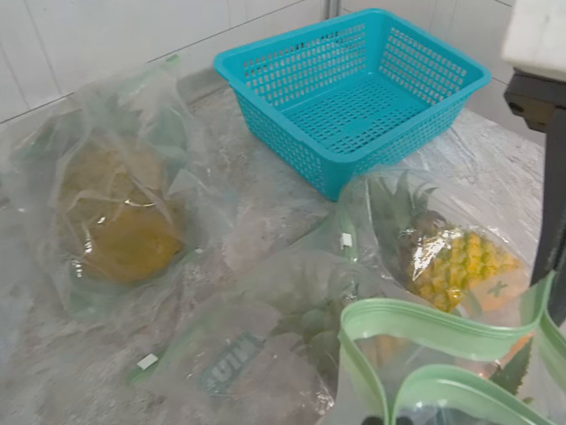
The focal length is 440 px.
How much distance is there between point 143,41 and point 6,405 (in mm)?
410

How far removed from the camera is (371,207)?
1.640ft

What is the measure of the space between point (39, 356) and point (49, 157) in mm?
184

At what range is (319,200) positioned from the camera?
57.6cm

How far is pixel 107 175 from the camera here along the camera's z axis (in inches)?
16.93

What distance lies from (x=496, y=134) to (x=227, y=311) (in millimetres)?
504

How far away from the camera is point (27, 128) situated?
58.3 cm

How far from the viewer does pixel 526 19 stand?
0.10 meters

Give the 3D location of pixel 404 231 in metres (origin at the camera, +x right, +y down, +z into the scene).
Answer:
(0.134, 0.021, 0.463)

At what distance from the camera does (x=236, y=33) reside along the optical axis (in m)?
0.73

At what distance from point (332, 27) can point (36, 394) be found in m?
0.56

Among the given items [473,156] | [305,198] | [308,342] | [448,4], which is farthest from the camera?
[448,4]

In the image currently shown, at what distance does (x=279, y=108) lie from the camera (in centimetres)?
70.0

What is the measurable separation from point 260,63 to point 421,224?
0.34 meters

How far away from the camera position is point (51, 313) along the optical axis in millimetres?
484

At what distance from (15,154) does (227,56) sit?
248 millimetres

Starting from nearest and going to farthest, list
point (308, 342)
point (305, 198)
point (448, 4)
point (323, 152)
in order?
1. point (308, 342)
2. point (323, 152)
3. point (305, 198)
4. point (448, 4)

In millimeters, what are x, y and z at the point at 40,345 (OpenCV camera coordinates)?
(-204, 108, 463)

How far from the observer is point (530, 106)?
0.17 m

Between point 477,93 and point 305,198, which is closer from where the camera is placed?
point 305,198

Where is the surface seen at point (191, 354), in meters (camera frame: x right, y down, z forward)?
(-0.077, 0.123, 0.450)

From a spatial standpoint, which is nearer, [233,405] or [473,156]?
[233,405]

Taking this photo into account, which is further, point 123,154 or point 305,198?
point 305,198
